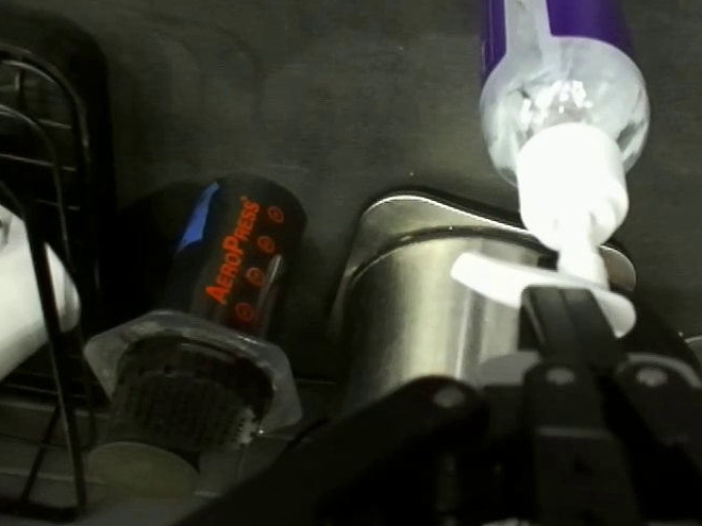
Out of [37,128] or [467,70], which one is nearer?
[37,128]

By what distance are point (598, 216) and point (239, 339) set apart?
20.8 centimetres

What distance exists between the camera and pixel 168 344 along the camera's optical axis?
1.170ft

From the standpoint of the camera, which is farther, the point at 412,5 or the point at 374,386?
the point at 374,386

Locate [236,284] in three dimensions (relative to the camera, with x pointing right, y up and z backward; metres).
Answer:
(-0.055, -0.010, -0.386)

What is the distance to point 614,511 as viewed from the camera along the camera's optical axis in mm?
86

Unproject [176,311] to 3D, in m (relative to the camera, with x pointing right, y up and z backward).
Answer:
(-0.076, -0.021, -0.351)

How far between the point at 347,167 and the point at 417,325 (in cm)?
9.5

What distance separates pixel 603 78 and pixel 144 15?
0.258 metres

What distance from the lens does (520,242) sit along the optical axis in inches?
16.61

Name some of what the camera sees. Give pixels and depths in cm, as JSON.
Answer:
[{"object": "slim purple-labelled bottle", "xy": [564, 72], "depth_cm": 19.4}]

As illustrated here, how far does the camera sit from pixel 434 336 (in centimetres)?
40.6

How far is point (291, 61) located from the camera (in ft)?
1.264

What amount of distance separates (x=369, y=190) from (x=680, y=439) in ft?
1.130

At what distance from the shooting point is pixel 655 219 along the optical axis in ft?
1.370

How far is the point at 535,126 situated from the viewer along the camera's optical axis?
196 mm

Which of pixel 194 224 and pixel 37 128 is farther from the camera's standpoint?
pixel 194 224

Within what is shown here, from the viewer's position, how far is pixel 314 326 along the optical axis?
53.3 centimetres
